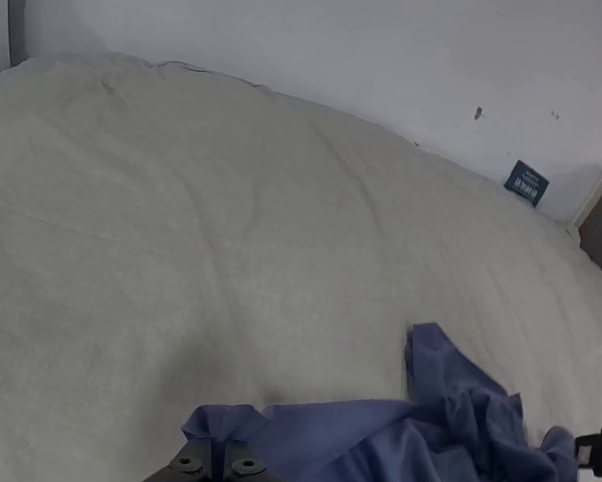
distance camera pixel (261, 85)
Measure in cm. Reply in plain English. Around 95.8 centimetres.
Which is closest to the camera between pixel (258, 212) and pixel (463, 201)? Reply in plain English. Pixel (258, 212) is nearer.
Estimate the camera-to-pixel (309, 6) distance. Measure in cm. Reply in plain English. That's 83.7 centimetres.
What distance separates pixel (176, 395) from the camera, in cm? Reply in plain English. 19.3 centimetres.
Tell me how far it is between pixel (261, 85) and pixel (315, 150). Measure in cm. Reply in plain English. Roughly 49.6 centimetres.
